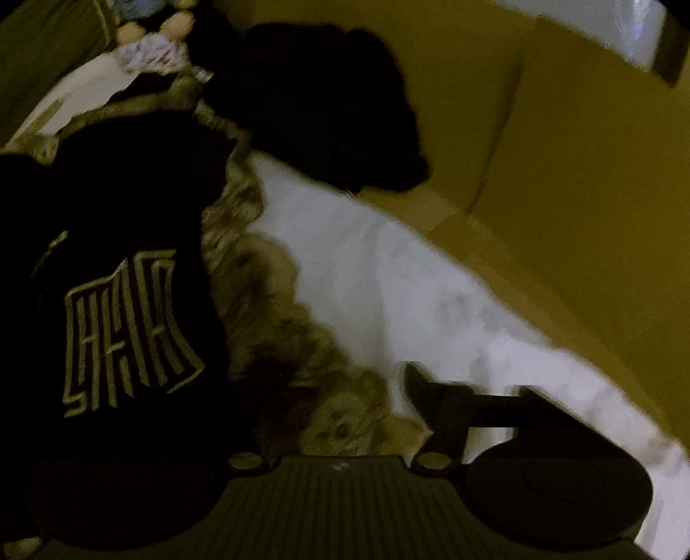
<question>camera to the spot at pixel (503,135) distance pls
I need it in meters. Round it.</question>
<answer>0.23</answer>
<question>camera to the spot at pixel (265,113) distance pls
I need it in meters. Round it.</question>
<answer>0.27</answer>
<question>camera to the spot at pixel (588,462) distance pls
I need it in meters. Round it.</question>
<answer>0.04</answer>
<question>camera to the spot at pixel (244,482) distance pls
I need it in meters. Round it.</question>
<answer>0.05</answer>
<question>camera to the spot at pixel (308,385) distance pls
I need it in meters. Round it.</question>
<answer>0.13</answer>
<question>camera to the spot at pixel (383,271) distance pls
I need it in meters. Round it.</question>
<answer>0.21</answer>
